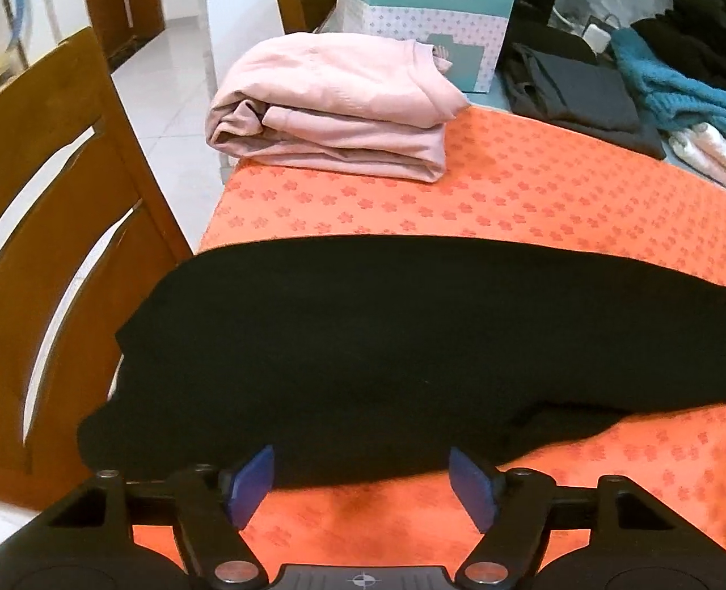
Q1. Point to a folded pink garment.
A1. x=336, y=106

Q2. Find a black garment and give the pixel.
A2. x=370, y=339

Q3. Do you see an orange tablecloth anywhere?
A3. yes

